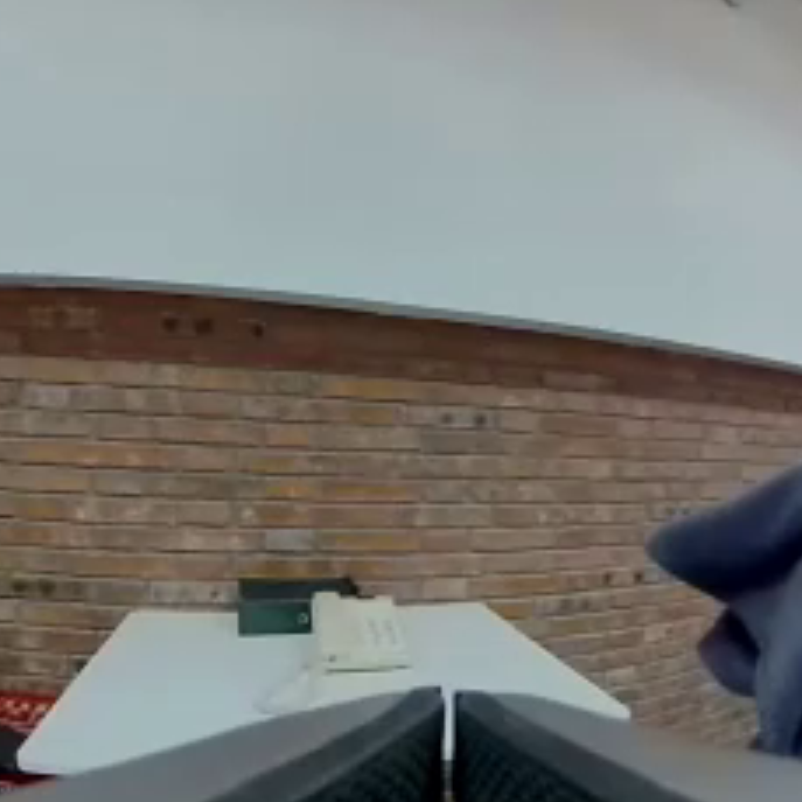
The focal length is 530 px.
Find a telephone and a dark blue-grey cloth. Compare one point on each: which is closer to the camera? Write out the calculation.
Telephone: at (358, 632), depth ≈ 89.9 cm
Dark blue-grey cloth: at (793, 639), depth ≈ 16.6 cm
Comparison: 16.6 < 89.9
Closer to the camera: dark blue-grey cloth
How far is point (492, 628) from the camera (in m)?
1.094
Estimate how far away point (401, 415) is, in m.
1.238
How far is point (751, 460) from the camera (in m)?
1.601
